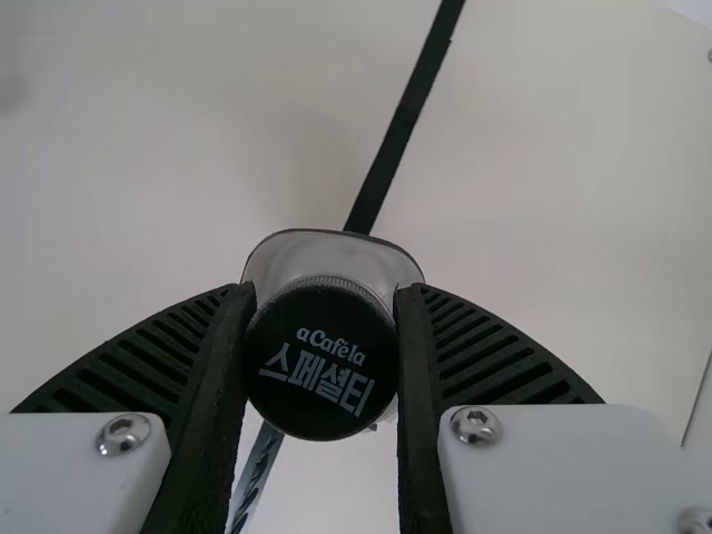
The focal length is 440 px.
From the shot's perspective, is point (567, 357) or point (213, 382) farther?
point (567, 357)

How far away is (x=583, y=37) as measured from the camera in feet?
1.18

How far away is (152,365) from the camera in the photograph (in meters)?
0.09

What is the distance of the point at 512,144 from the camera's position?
1.134 feet

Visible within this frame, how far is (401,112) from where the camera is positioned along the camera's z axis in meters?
0.34

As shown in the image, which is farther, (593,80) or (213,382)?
(593,80)

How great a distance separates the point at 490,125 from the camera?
34.4 centimetres

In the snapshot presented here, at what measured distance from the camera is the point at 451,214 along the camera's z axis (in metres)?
0.34

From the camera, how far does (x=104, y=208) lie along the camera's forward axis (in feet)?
1.00

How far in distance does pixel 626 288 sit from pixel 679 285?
0.157 feet

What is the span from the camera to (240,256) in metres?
0.32

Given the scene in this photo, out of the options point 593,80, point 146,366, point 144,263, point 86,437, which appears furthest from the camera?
point 593,80

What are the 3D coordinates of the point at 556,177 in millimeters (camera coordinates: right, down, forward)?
(160, -71, 349)

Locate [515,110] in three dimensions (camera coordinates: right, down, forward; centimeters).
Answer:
(12.7, -12.5, 34.8)

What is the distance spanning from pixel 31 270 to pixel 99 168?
3.30 inches

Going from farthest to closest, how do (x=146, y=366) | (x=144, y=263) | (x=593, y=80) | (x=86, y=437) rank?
1. (x=593, y=80)
2. (x=144, y=263)
3. (x=146, y=366)
4. (x=86, y=437)

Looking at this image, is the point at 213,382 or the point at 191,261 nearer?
the point at 213,382

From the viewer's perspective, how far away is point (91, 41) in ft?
1.02

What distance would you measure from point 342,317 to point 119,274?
264mm

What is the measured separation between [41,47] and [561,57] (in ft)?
1.29

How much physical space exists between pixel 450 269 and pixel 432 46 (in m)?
0.18

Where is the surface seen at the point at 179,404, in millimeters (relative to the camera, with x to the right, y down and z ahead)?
(-31, 24, 75)

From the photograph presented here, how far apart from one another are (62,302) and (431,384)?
30.7 centimetres
